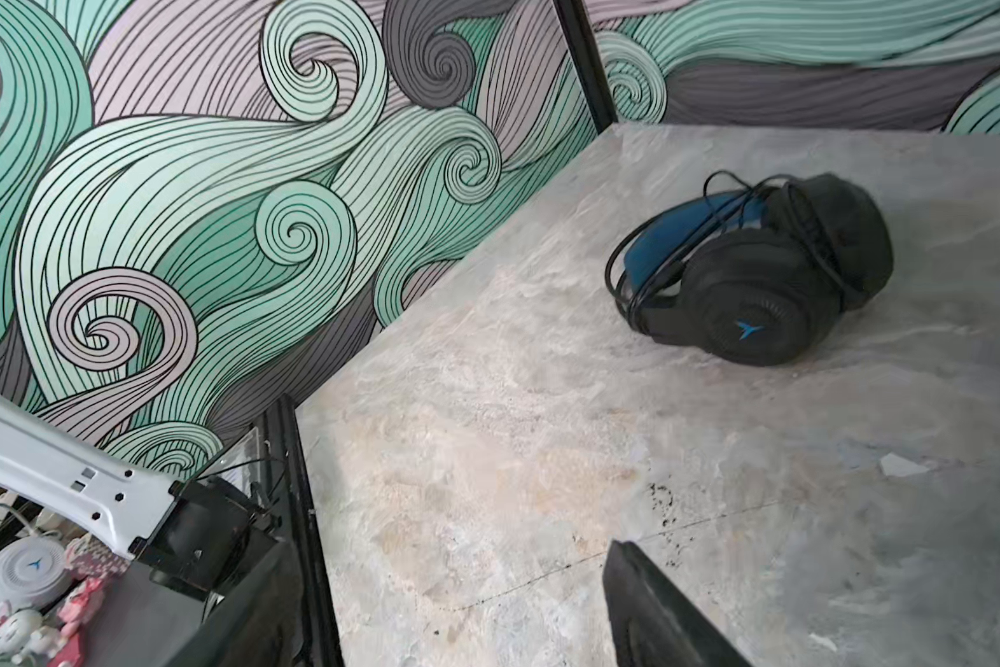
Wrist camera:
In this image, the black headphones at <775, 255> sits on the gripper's right.
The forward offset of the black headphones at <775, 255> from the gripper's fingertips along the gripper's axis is 8.7 in.
